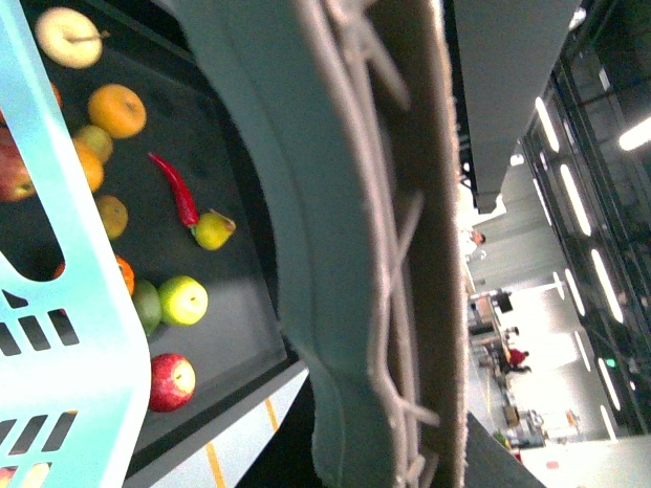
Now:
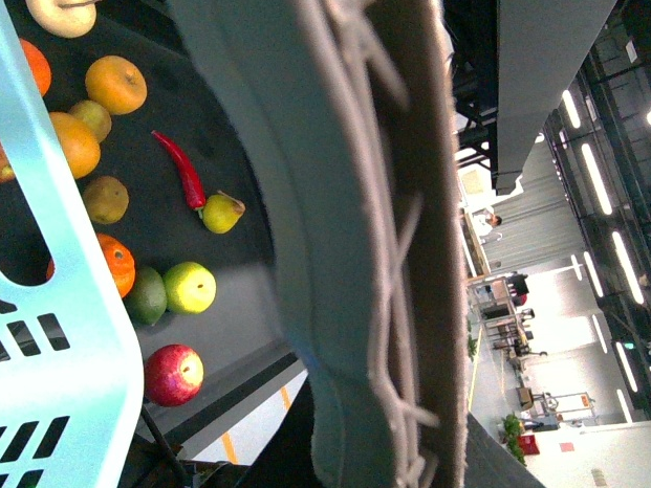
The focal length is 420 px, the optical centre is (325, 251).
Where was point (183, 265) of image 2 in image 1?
[177, 279]
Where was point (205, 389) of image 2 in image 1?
[196, 397]
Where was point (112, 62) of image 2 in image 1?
[114, 90]
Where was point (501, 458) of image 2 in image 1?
on the gripper
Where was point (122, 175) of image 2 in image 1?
[121, 194]
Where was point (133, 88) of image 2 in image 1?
[132, 114]
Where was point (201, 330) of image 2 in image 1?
[193, 341]
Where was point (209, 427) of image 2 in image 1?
[199, 432]
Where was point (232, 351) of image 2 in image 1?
[221, 362]
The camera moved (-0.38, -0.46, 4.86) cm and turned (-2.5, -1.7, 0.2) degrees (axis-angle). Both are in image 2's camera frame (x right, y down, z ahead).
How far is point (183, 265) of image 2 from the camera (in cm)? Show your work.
Match in image 1: (177, 279)
Lens distortion: small
Without the rotation = (177, 279) rotated by (2.5, 1.7, -0.2) degrees = (191, 261)
Disparity in x = 191 - 183 = 8 px, too small to triangulate
Depth by eye ≈ 62.2 cm
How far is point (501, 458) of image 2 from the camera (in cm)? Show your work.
Match in image 1: it moves with the camera, so can't triangulate
Depth by eye ≈ 6.5 cm
